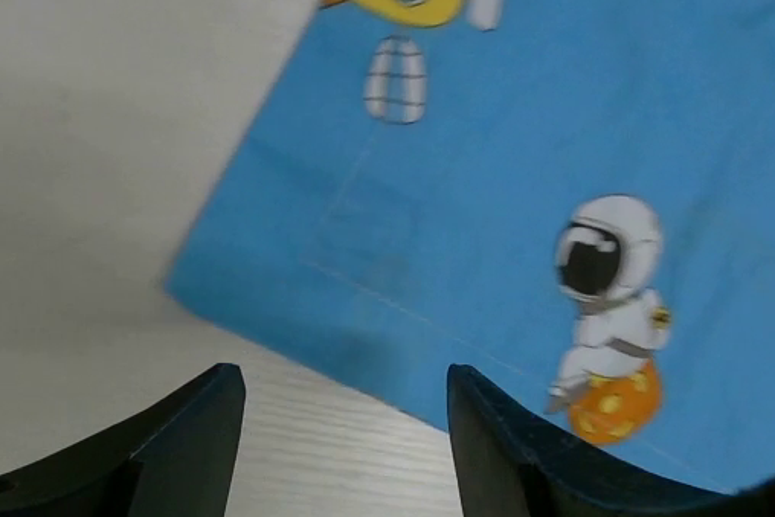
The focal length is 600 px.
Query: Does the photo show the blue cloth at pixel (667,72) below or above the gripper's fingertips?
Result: above
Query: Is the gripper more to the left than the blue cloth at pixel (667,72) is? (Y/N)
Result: Y
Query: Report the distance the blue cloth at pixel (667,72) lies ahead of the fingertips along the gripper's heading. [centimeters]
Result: 7.6 centimeters
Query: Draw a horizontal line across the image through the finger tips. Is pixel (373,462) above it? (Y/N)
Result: N
